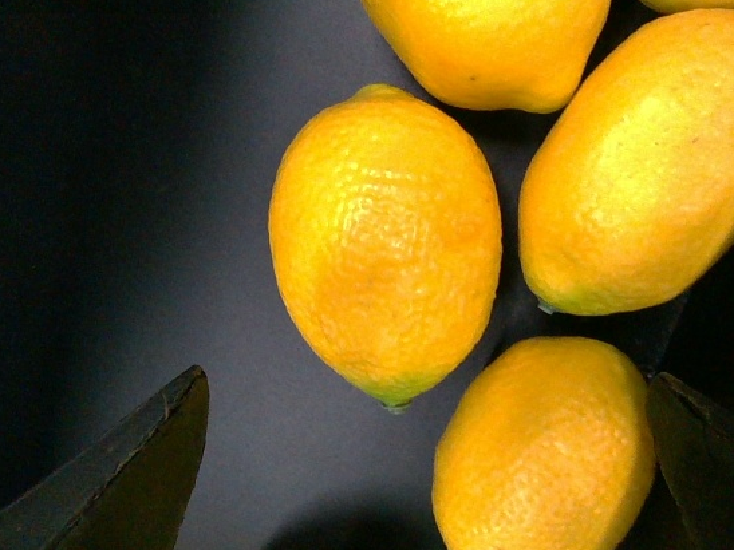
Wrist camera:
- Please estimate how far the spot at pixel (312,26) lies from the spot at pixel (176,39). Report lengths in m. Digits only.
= 0.053
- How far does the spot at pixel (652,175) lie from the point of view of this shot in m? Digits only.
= 0.115
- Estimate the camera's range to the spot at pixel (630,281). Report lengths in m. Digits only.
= 0.124
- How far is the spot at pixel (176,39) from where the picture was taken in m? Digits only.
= 0.195
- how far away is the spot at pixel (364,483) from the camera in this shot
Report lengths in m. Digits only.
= 0.195
